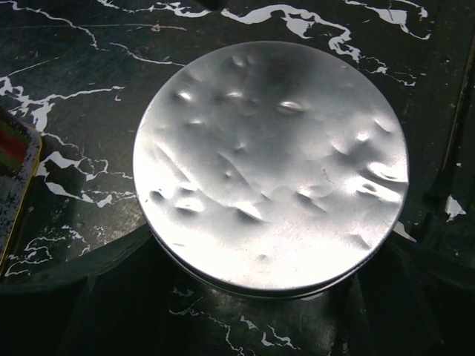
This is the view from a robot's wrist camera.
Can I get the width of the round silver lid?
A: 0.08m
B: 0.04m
A
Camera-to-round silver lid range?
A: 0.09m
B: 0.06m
A
